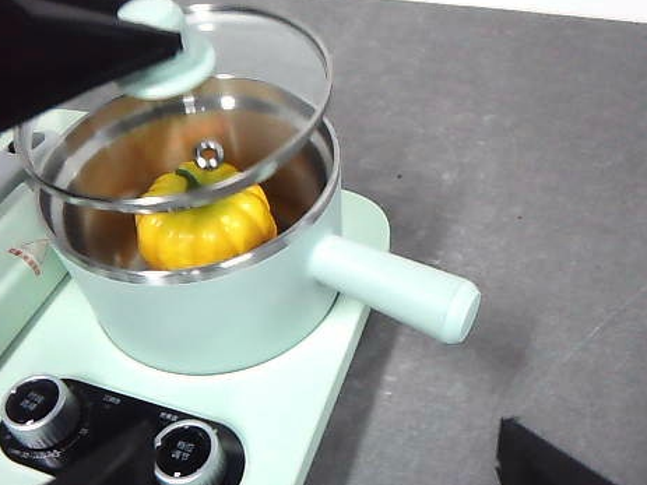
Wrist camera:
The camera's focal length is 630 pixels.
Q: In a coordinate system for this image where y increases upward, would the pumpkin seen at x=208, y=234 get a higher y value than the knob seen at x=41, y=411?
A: yes
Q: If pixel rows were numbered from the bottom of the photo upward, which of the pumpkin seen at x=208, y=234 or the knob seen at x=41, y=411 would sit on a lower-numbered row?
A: the knob
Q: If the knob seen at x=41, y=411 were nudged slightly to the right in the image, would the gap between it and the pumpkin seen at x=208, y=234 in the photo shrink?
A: yes
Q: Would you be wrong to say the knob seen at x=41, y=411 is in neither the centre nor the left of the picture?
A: yes
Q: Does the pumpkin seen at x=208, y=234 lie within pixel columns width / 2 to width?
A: no
